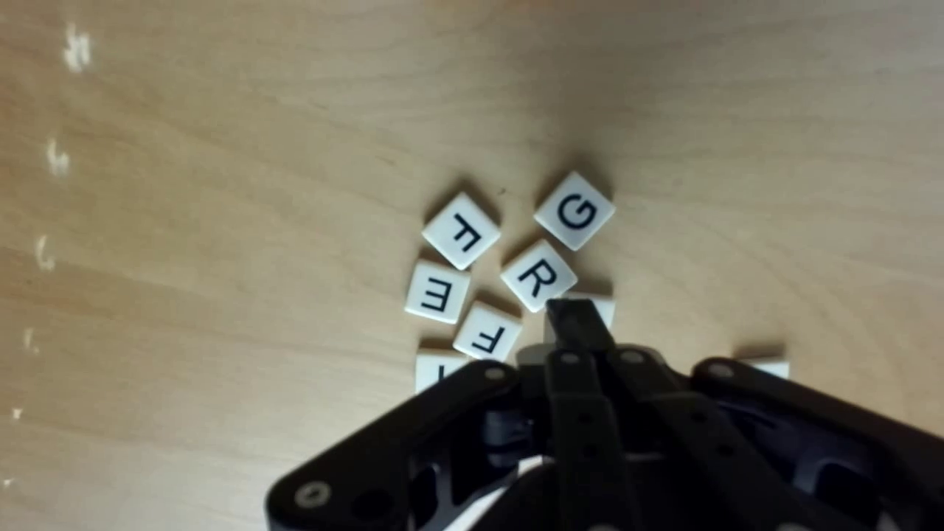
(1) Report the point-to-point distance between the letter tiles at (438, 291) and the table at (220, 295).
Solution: About 75 millimeters apart.
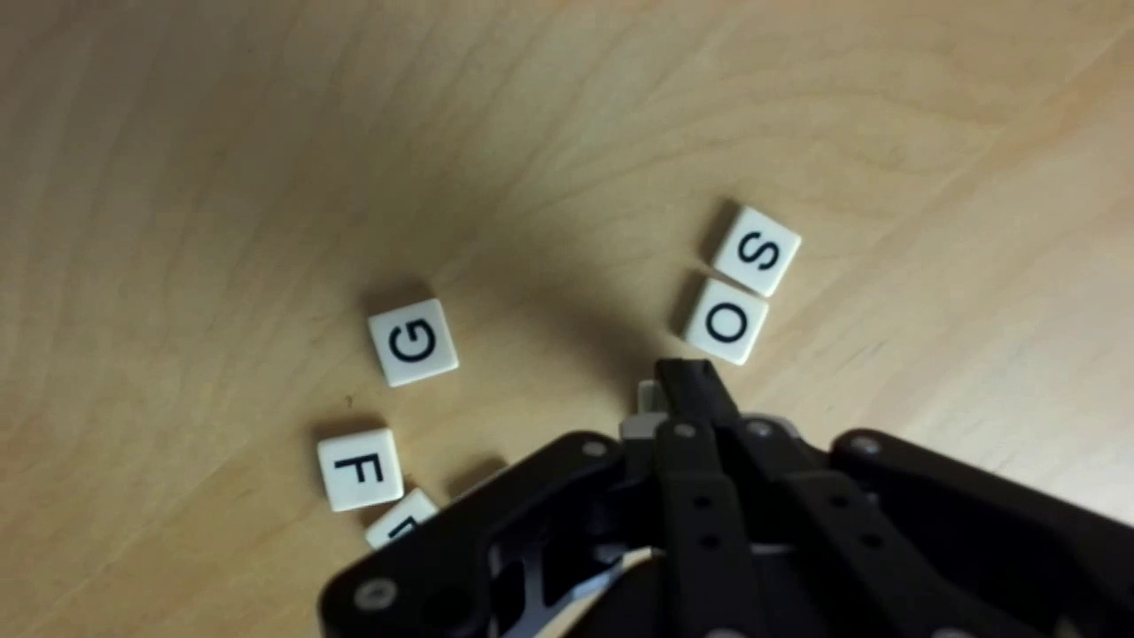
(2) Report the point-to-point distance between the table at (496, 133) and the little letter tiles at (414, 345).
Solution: About 58 millimeters apart.
